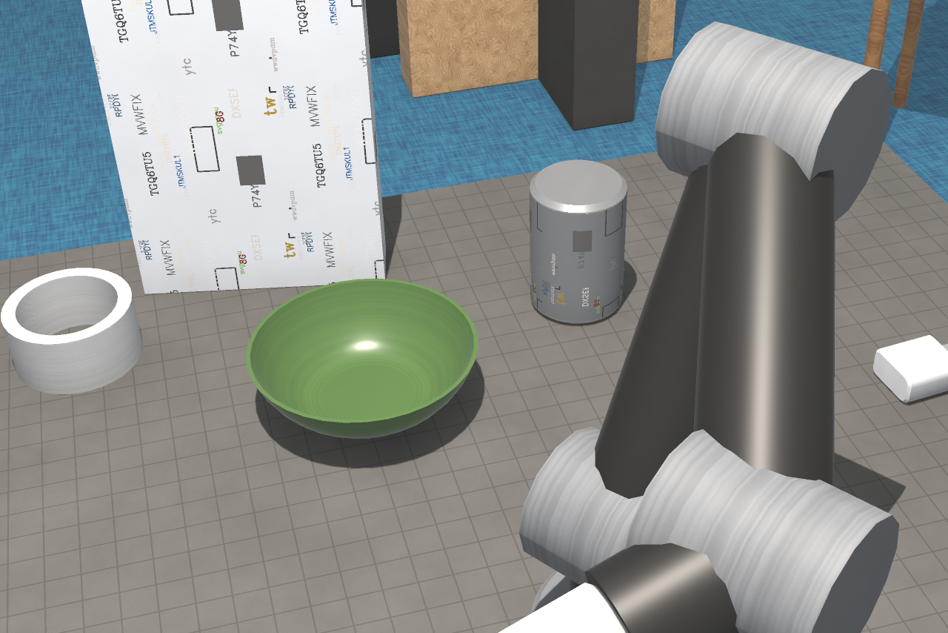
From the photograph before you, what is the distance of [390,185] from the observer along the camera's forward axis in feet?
8.360

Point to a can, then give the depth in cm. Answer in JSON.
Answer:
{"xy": [577, 240], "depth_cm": 102.1}

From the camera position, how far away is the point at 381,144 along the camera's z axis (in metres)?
2.671

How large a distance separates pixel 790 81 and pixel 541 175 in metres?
0.400

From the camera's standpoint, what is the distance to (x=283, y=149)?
1.046 metres

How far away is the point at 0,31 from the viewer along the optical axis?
3.141 metres

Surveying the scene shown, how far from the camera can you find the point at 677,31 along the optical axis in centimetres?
303.5

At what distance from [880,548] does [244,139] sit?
62.5 cm

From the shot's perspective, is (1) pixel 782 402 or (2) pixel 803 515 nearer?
(2) pixel 803 515

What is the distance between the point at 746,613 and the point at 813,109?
24.0 cm

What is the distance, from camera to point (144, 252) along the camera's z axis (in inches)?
43.19

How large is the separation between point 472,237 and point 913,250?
1.215ft

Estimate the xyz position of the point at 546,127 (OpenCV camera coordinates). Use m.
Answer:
(0.145, -0.376, 2.708)

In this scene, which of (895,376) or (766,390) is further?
(895,376)

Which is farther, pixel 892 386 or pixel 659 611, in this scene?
pixel 892 386

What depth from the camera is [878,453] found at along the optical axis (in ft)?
3.099

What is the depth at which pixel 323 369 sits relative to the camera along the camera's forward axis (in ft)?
3.374

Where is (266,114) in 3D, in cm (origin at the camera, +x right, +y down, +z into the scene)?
(-15.6, -15.2, 102.7)
